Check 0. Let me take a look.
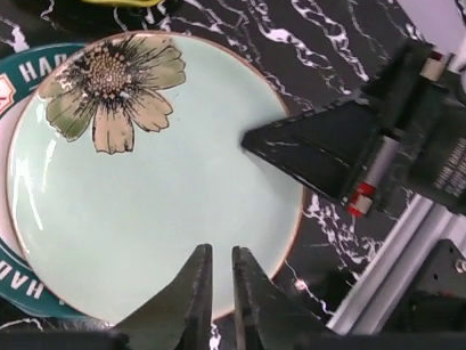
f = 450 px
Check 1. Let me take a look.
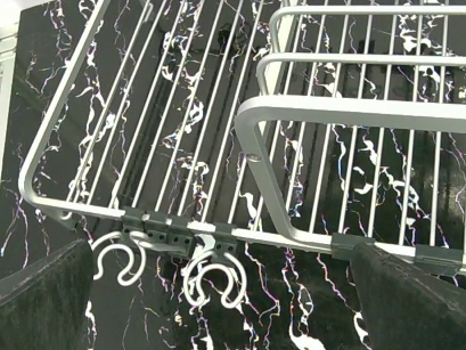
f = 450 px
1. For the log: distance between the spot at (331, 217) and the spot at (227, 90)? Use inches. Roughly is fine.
8 inches
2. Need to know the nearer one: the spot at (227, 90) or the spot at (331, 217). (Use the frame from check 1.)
Looks like the spot at (331, 217).
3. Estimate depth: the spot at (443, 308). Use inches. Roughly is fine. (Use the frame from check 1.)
Roughly 3 inches.
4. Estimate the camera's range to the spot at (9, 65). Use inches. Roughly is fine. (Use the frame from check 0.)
I'd estimate 12 inches.
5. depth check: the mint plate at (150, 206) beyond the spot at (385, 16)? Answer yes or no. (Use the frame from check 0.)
no
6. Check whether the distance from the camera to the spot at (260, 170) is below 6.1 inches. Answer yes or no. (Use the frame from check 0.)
no
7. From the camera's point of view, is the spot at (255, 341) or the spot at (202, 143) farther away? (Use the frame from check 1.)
The spot at (202, 143).
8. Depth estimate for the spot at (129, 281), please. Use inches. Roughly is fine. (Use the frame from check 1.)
17 inches, roughly.
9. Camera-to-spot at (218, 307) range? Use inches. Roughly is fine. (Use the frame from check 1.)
Maybe 16 inches.
